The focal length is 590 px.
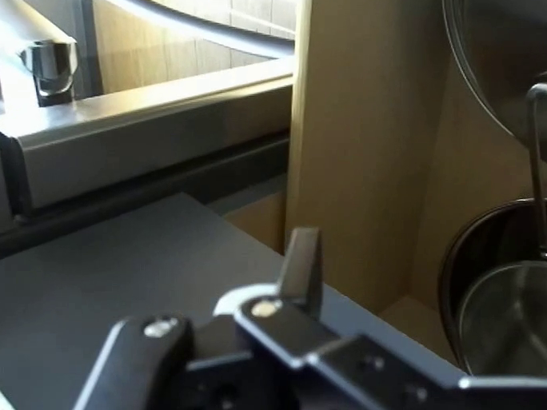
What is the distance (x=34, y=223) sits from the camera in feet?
1.171

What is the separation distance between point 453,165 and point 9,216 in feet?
1.263

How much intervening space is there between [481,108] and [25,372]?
1.349 feet

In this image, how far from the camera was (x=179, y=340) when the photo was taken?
0.108m

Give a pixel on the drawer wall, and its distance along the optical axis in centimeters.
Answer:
(363, 101), 45.7 centimeters

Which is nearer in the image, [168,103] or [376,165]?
[168,103]

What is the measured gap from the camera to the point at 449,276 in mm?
490

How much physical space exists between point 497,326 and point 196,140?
0.947ft

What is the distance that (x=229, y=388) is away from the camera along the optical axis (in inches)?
4.61

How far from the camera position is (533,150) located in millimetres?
412

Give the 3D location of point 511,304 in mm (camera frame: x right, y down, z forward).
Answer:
(197, 84, 466)

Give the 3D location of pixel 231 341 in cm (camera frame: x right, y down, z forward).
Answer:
(-0.8, 2.6, 11.6)

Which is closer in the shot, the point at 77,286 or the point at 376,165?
the point at 77,286

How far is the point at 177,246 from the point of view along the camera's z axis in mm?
366

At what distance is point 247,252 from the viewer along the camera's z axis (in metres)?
0.363

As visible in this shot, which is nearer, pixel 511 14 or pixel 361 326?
pixel 361 326

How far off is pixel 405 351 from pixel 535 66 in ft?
0.711

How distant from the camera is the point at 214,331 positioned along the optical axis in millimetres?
120
